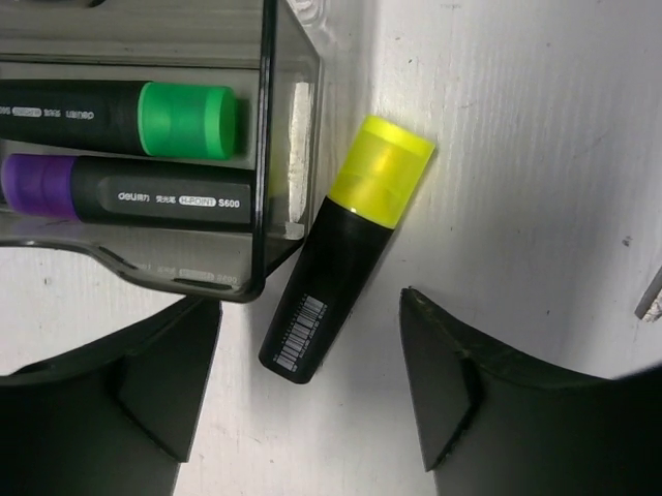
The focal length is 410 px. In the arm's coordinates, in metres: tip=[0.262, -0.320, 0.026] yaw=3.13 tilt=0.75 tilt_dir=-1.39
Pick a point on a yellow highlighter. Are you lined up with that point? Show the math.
Yellow highlighter: pixel (347, 248)
Where the gripper would land if lowered straight down: (308, 297)
Error right in the picture ~ 0.014 m
Error up in the picture ~ 0.018 m
Picture right, in the arm's axes = (cos(yaw), sin(yaw)) = (cos(3.13), sin(3.13)) = (-1.000, 0.012)
Picture up, in the arm's axes = (-sin(yaw), cos(yaw)) = (-0.012, -1.000)
Move = error right * picture right + error up * picture up = 0.014 * (-1.000, 0.012) + 0.018 * (-0.012, -1.000) = (-0.014, -0.018) m
New position = tip + move = (0.262, -0.320) + (-0.014, -0.018) = (0.248, -0.338) m
Distance to move = sqrt((-0.014)**2 + (-0.018)**2) = 0.023 m
Lined up (within 0.02 m)? 0.023 >= 0.02, so no
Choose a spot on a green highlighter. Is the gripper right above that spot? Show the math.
Green highlighter: pixel (134, 119)
Where the gripper would land if lowered straight down: (308, 297)
Error right in the picture ~ -0.063 m
Error up in the picture ~ 0.064 m
Picture right, in the arm's axes = (cos(yaw), sin(yaw)) = (cos(3.13), sin(3.13)) = (-1.000, 0.012)
Picture up, in the arm's axes = (-sin(yaw), cos(yaw)) = (-0.012, -1.000)
Move = error right * picture right + error up * picture up = -0.063 * (-1.000, 0.012) + 0.064 * (-0.012, -1.000) = (0.062, -0.065) m
New position = tip + move = (0.262, -0.320) + (0.062, -0.065) = (0.324, -0.385) m
Distance to move = sqrt(0.062**2 + (-0.065)**2) = 0.090 m
Lined up (within 0.02 m)? 0.090 >= 0.02, so no
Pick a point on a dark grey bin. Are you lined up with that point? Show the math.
Dark grey bin: pixel (264, 155)
Where the gripper would land if lowered straight down: (308, 297)
Error right in the picture ~ 0.001 m
Error up in the picture ~ 0.046 m
Picture right, in the arm's axes = (cos(yaw), sin(yaw)) = (cos(3.13), sin(3.13)) = (-1.000, 0.012)
Picture up, in the arm's axes = (-sin(yaw), cos(yaw)) = (-0.012, -1.000)
Move = error right * picture right + error up * picture up = 0.001 * (-1.000, 0.012) + 0.046 * (-0.012, -1.000) = (-0.002, -0.046) m
New position = tip + move = (0.262, -0.320) + (-0.002, -0.046) = (0.260, -0.366) m
Distance to move = sqrt((-0.002)**2 + (-0.046)**2) = 0.046 m
Lined up (within 0.02 m)? 0.046 >= 0.02, so no
